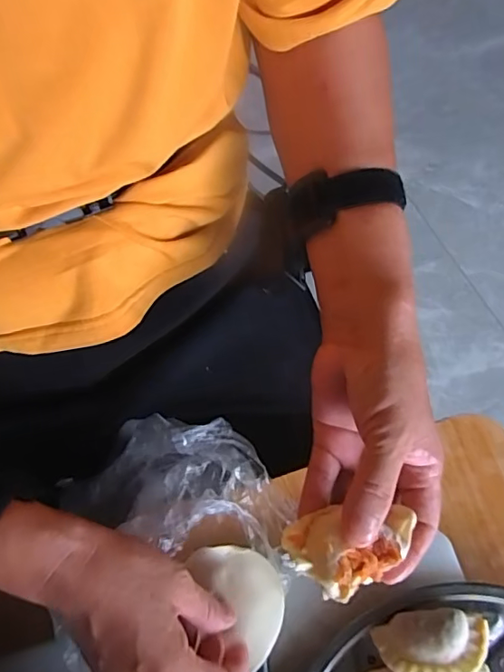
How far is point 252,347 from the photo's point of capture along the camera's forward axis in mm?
452

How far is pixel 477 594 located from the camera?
1.235 ft

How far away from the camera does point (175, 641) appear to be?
0.294 m

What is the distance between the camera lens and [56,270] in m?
0.288

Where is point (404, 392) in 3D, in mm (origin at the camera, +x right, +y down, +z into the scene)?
(78, 29, 272)

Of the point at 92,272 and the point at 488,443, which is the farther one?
the point at 488,443

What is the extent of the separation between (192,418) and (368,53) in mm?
294

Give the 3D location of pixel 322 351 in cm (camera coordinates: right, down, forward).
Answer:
(4.1, 0.9, 31.0)

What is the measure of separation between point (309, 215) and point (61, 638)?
12.87 inches

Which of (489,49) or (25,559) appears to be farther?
(489,49)

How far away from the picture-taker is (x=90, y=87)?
22.1cm

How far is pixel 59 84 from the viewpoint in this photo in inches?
8.49

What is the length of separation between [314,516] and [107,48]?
0.246m

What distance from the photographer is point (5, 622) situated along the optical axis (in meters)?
0.439

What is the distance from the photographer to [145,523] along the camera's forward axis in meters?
0.372

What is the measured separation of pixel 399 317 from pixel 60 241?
7.44 inches

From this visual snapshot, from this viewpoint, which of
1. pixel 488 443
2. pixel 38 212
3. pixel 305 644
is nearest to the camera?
pixel 38 212

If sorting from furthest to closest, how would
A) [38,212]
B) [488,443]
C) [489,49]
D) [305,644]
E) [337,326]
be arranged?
[489,49] > [488,443] > [305,644] > [337,326] > [38,212]

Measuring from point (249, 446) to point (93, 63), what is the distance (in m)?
0.264

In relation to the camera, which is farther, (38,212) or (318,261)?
(318,261)

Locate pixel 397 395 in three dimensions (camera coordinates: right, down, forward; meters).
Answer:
(0.074, 0.030, 0.270)

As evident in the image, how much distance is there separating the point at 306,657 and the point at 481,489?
0.181m

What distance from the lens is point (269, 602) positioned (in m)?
0.365
